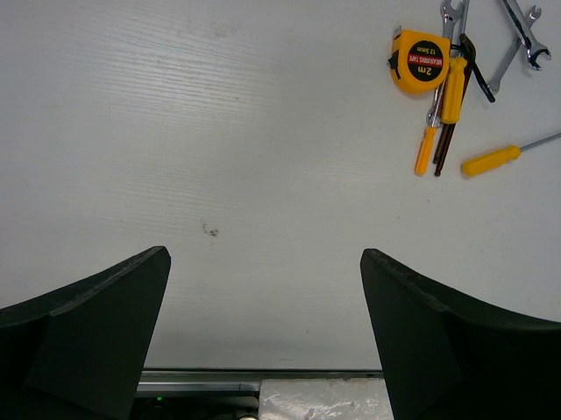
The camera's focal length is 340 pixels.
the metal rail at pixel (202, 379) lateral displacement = Left 69 mm
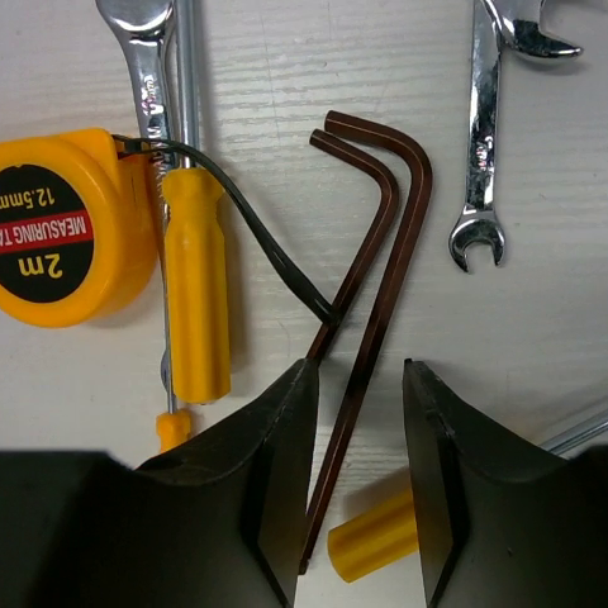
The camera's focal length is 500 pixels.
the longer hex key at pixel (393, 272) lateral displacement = Right 10 mm
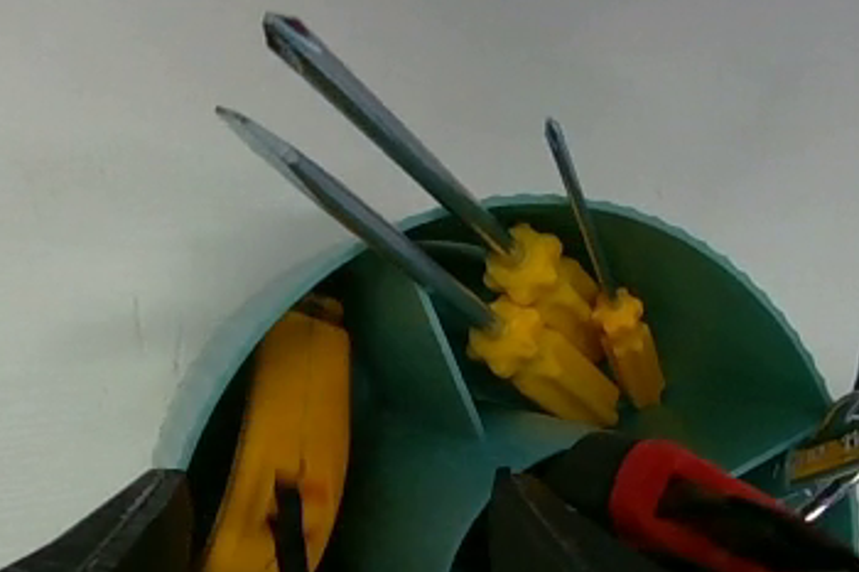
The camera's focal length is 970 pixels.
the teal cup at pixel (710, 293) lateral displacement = Right 77 mm
